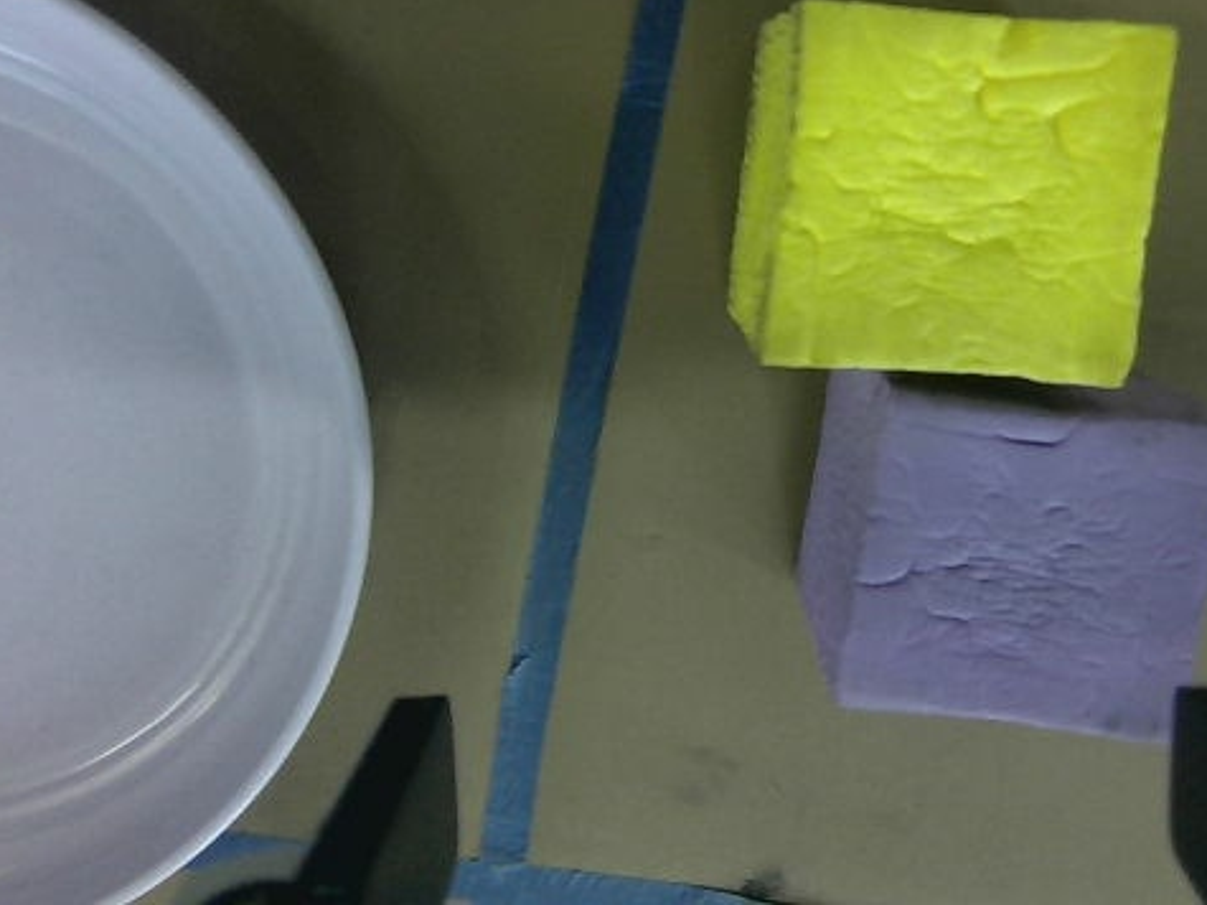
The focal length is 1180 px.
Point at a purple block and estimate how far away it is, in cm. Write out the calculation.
Pixel: (1012, 547)
Opposite edges: (996, 715), (1033, 384)
Apparent size = sqrt((1033 - 996)^2 + (715 - 384)^2) = 333 px
Real size ≈ 5.7 cm
Depth = focal length * real size / apparent size = 1180 * 5.7 / 333 = 20.2 cm
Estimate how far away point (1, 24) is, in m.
0.21
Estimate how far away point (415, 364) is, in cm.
24.3
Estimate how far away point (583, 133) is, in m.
0.24
